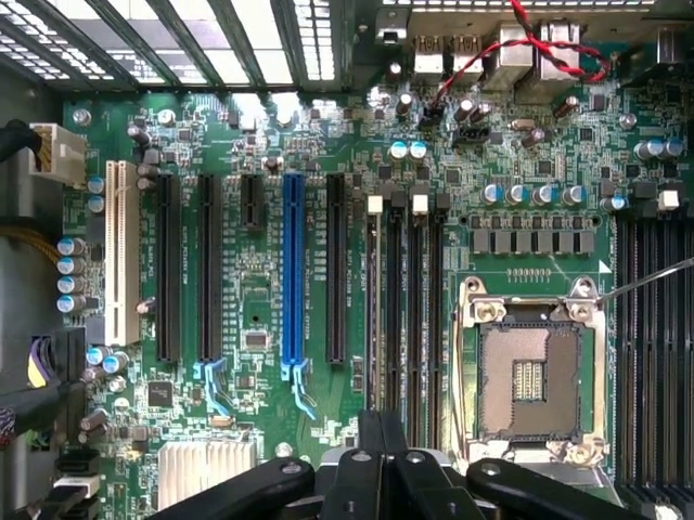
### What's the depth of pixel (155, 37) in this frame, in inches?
6.5 inches

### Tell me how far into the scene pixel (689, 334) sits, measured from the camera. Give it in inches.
8.3 inches

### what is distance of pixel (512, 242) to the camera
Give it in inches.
8.2 inches

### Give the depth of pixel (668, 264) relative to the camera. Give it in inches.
8.2 inches

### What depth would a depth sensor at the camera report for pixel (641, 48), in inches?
7.7 inches

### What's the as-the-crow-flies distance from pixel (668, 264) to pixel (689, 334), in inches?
1.4 inches

